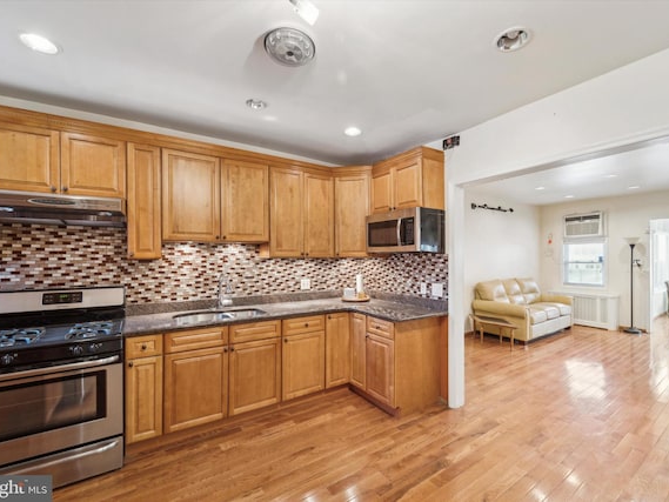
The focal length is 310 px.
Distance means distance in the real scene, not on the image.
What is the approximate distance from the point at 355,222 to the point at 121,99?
7.40 feet

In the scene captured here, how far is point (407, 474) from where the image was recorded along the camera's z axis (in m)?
2.01

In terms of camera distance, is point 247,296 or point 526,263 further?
point 526,263

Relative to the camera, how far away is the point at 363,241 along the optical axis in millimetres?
3466

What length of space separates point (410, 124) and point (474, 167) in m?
0.67

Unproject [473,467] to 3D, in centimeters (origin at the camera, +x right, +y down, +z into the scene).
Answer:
(93, 145, 206)

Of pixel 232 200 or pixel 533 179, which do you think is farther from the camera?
pixel 533 179

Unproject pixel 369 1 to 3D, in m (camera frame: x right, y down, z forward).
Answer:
(0.16, -1.11, 1.39)

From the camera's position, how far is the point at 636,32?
1.52 metres

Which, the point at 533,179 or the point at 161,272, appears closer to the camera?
the point at 161,272

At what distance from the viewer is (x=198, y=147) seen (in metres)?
2.79

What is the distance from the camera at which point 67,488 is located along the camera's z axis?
1.96 m

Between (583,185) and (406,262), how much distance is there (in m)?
3.77

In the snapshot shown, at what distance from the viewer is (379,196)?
333 centimetres

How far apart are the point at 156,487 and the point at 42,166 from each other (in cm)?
227

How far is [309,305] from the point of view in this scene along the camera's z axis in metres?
3.33

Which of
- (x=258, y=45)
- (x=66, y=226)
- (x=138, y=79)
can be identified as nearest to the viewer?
(x=258, y=45)

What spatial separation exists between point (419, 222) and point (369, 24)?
1630 millimetres

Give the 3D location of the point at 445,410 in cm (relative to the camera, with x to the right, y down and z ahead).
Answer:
(101, 146, 281)

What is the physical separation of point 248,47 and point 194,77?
52cm

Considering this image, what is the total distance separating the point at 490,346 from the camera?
490 cm

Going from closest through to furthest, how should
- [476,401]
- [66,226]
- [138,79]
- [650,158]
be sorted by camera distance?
[138,79]
[66,226]
[476,401]
[650,158]

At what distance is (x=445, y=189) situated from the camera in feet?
9.71
